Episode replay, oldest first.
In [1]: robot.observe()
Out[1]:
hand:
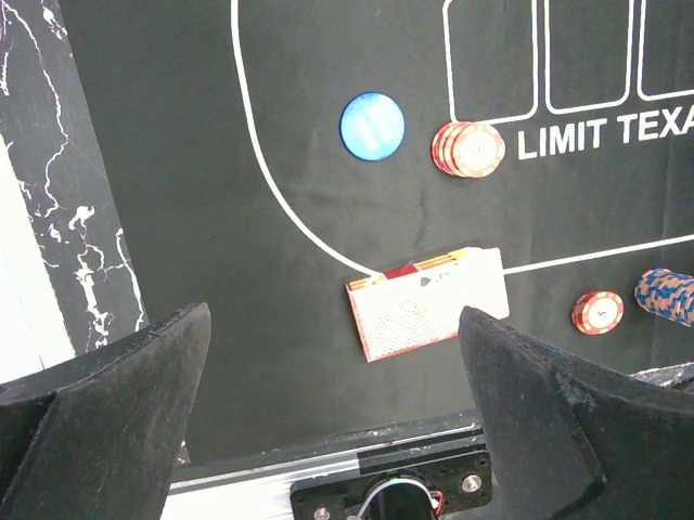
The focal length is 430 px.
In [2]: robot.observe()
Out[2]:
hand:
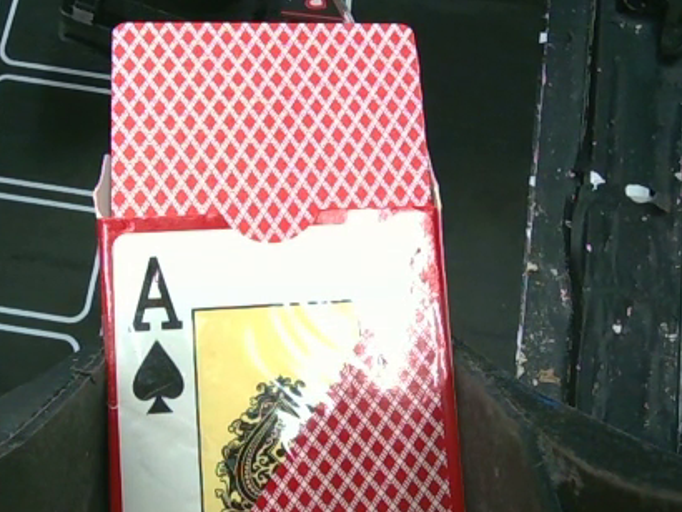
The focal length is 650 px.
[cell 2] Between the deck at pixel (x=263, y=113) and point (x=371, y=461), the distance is 0.08 m.
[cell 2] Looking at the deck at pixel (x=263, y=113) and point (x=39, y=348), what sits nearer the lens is the deck at pixel (x=263, y=113).
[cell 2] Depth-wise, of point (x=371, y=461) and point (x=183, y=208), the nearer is point (x=371, y=461).
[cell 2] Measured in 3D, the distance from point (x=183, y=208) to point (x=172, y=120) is 0.02 m.
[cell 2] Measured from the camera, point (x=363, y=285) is 0.12 m away.
